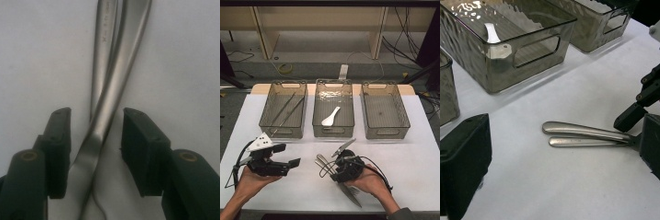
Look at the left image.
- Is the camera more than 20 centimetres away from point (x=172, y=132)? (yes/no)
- no
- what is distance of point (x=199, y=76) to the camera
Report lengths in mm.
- 126 millimetres
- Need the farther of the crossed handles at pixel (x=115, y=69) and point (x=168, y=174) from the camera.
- the crossed handles at pixel (x=115, y=69)
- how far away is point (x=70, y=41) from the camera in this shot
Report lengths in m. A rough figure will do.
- 0.13 metres
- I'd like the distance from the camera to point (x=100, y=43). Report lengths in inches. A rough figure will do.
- 5 inches
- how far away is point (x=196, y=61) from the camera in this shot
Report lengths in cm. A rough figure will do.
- 13 centimetres
